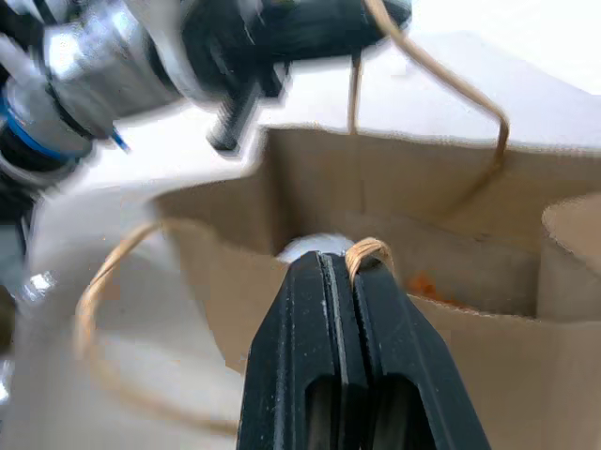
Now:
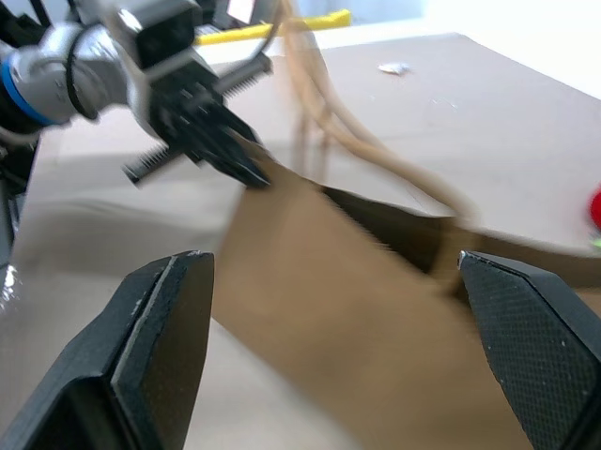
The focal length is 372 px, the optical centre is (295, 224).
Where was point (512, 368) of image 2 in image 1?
on the gripper
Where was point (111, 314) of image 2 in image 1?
on the gripper
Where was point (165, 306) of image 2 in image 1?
on the gripper
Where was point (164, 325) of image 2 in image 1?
on the gripper
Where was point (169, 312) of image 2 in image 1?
on the gripper
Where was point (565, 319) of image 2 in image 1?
on the gripper
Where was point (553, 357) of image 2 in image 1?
on the gripper
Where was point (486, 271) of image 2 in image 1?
on the gripper
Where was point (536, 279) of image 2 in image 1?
on the gripper
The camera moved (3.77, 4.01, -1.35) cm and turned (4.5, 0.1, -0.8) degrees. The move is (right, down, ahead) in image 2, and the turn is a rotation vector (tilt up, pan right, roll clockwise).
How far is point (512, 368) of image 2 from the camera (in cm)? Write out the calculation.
In image 1: it moves with the camera, so can't triangulate
Depth by eye ≈ 7.9 cm
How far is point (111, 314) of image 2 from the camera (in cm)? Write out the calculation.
In image 1: it moves with the camera, so can't triangulate
Depth by eye ≈ 6.5 cm
